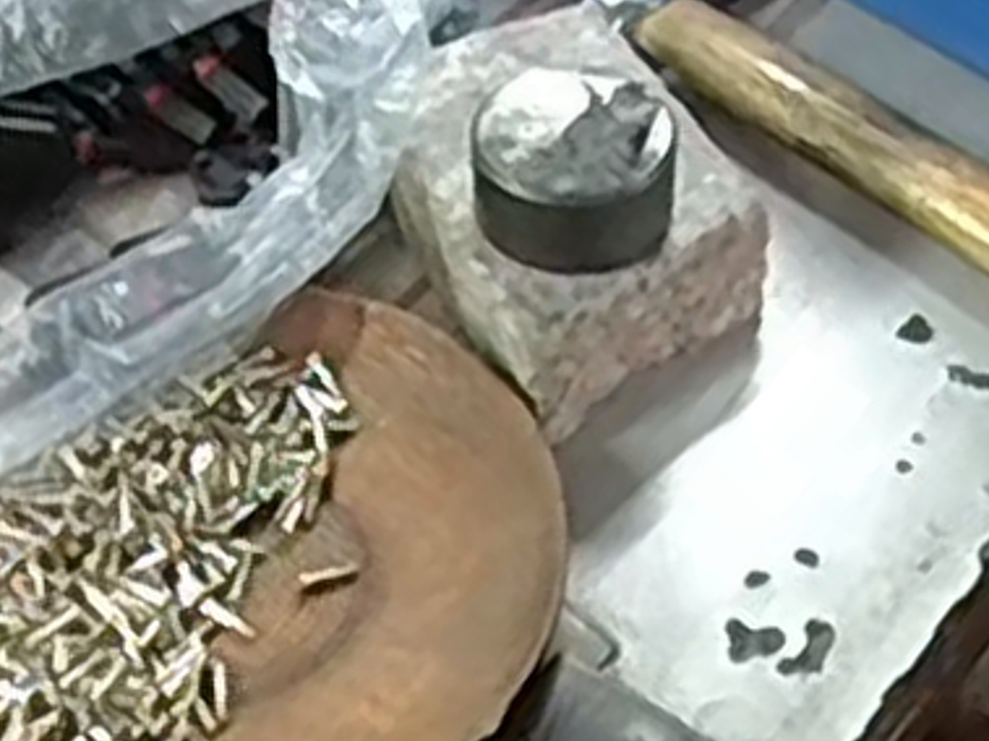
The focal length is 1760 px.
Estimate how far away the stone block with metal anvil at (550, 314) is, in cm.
35.1
